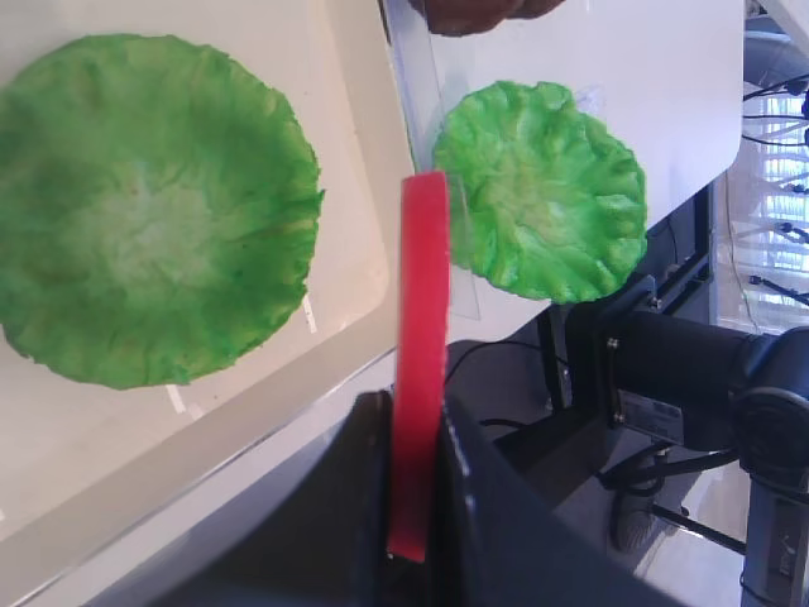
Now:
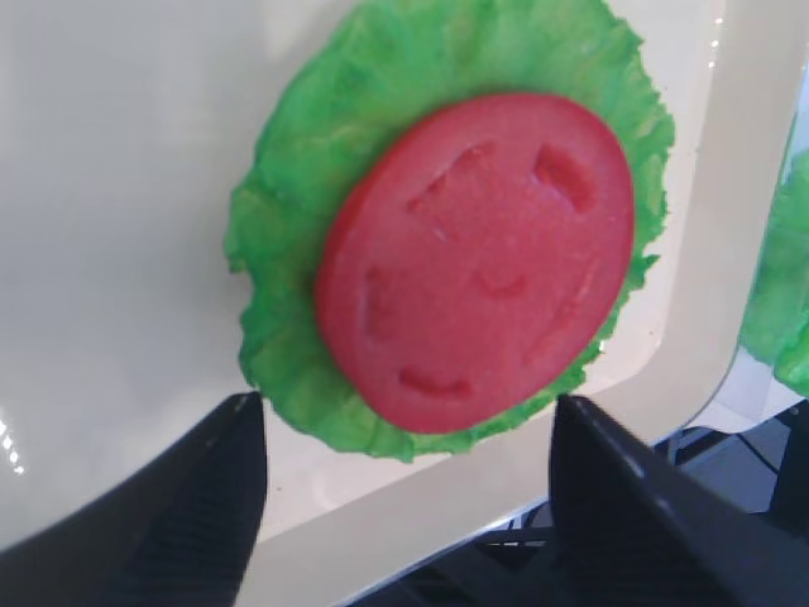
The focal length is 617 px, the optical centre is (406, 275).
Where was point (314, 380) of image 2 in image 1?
[55, 344]
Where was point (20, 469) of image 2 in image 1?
out of view
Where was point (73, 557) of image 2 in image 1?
on the gripper
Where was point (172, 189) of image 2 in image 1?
out of view
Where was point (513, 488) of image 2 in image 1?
[281, 407]
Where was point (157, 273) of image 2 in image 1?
out of view
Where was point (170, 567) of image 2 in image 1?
on the gripper
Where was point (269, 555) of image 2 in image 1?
[83, 502]
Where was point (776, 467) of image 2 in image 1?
[567, 366]
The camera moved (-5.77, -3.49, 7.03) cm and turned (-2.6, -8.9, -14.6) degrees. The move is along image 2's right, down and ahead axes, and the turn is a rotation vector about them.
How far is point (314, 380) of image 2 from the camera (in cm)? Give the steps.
Same point in image 1: (55, 344)
Lens distortion: small
Corrected for the turn = (55, 344) rotated by (2.6, 8.9, 14.6) degrees = (170, 240)
Disparity in x = 170 - 314 = -144 px
Pixels from centre = 170 - 406 = -236 px
Depth = (focal length × move right - pixels from centre × move ahead) / disparity = (617 × (-5.77) - (-236) × 7.03) / (-144) = (-3560.09 - (-1659.08)) / (-144) = -1901.01 / (-144) = 13.2 cm
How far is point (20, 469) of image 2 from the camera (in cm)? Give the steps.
Same point in image 1: out of view, so can't triangulate
Estimated depth ≈ 13.5 cm
